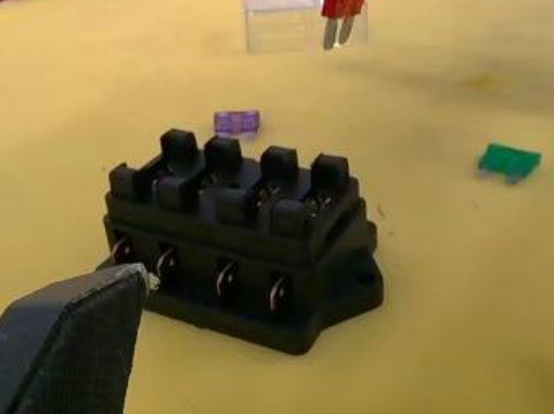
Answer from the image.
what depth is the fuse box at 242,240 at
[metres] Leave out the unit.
0.160
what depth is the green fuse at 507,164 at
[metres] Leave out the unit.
0.223
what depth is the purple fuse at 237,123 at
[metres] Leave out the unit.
0.267
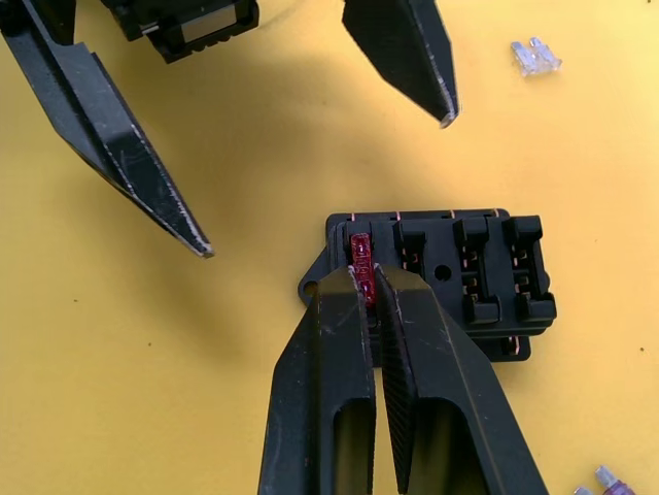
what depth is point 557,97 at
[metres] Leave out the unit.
0.175
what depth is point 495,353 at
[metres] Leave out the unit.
0.127
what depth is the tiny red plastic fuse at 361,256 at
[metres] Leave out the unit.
0.120
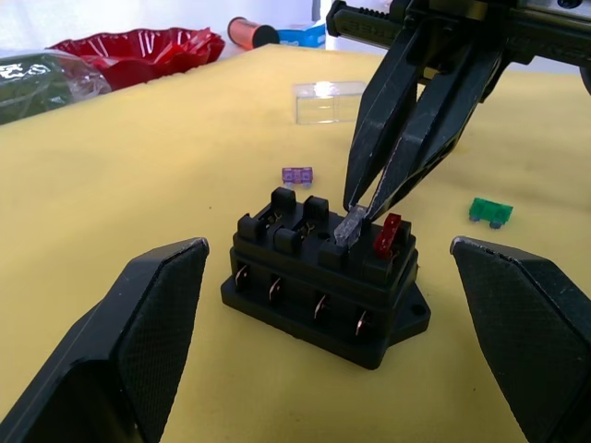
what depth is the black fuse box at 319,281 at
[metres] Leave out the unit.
0.126
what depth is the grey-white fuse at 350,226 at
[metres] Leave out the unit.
0.130
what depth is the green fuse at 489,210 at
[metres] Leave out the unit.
0.185
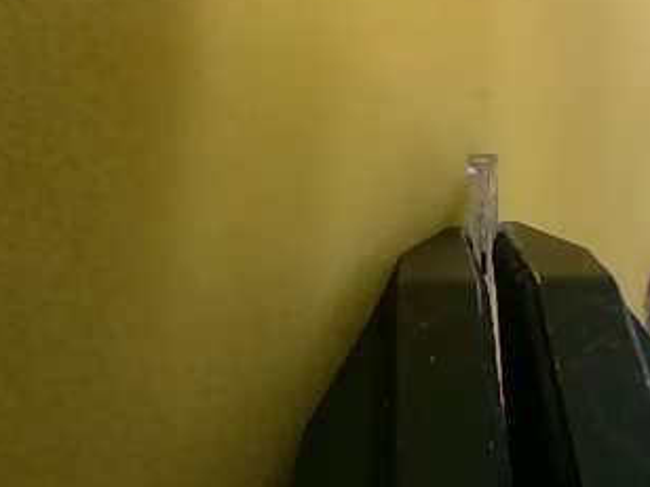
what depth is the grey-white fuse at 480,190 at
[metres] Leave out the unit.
0.097
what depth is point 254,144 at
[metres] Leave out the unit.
0.070
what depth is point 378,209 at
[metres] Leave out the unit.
0.087
